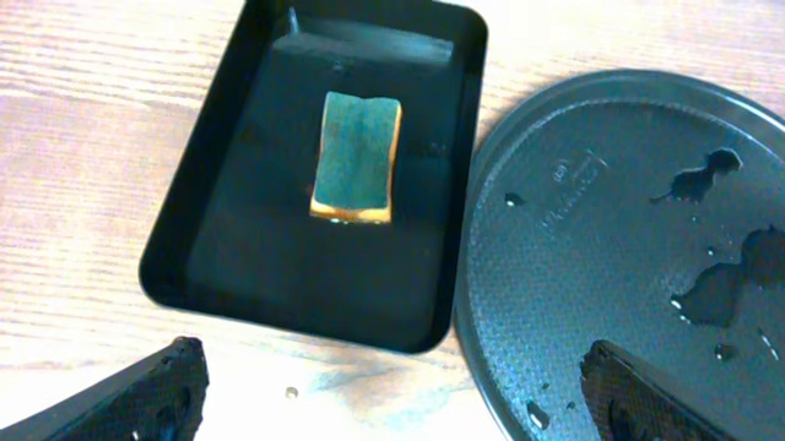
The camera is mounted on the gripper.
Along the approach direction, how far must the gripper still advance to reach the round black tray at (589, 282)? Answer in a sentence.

The approach-axis offset between the TCP and the round black tray at (589, 282) is 17.4 cm.

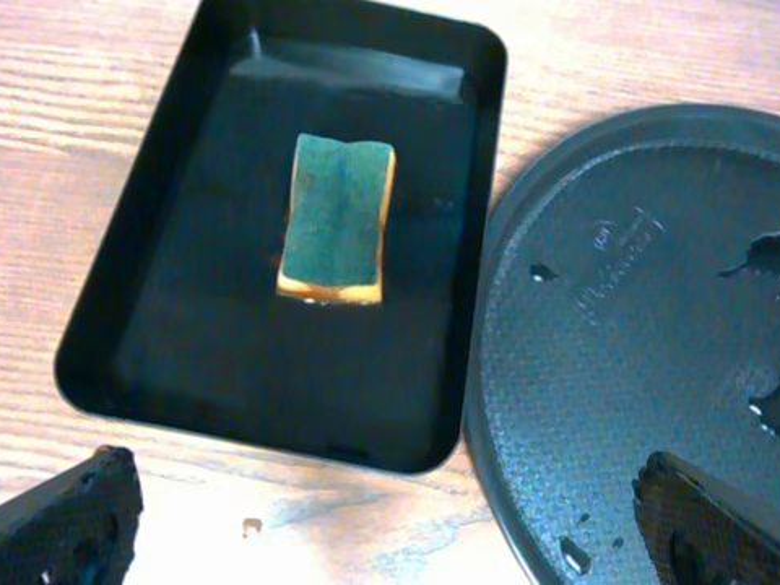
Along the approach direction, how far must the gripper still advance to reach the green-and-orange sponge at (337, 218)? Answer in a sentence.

The approach-axis offset between the TCP and the green-and-orange sponge at (337, 218) is 20.3 cm.

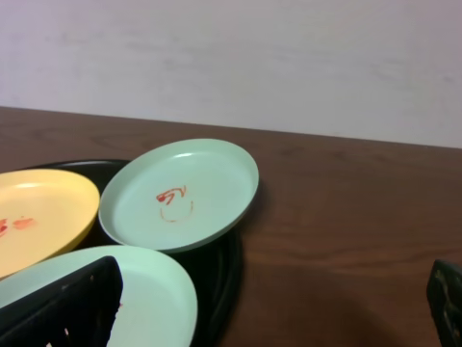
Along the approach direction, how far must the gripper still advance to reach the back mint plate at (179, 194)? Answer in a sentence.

The approach-axis offset between the TCP and the back mint plate at (179, 194) is 26.0 cm.

